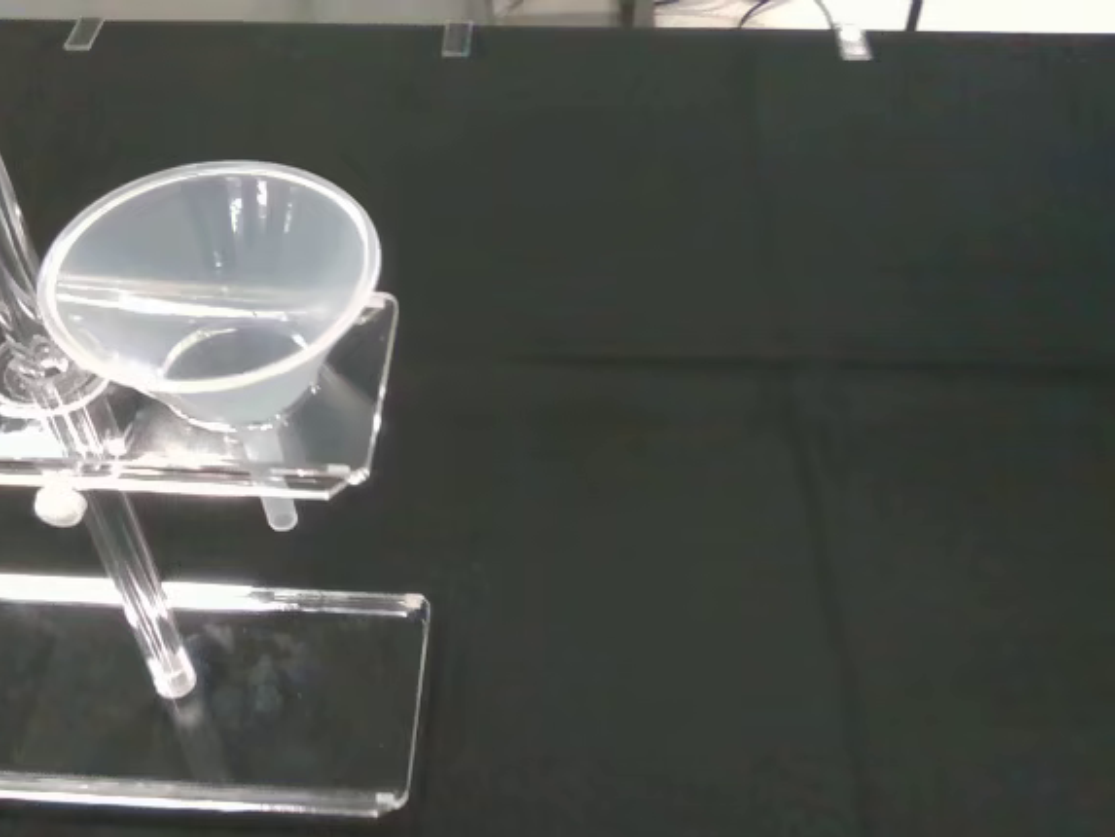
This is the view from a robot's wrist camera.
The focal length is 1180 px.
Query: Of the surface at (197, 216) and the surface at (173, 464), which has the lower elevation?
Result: surface at (173, 464)
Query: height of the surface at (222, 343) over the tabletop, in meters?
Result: 0.197
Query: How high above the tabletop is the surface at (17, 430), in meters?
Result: 0.183
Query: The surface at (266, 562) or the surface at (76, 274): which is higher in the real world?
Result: surface at (76, 274)
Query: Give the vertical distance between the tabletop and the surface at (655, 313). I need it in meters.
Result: 0.000
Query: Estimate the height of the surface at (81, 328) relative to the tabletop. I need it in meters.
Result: 0.219
